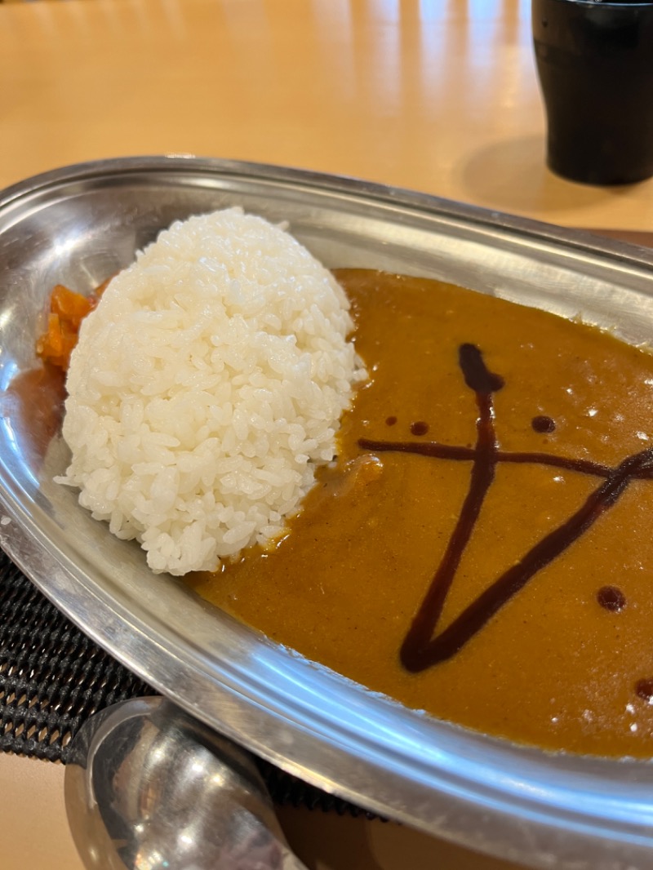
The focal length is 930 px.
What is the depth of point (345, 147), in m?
0.451
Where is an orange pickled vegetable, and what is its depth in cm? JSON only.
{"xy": [65, 324], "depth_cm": 34.1}
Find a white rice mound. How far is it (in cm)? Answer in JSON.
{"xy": [209, 391], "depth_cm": 29.6}
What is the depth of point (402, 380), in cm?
32.1
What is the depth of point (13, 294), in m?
0.342
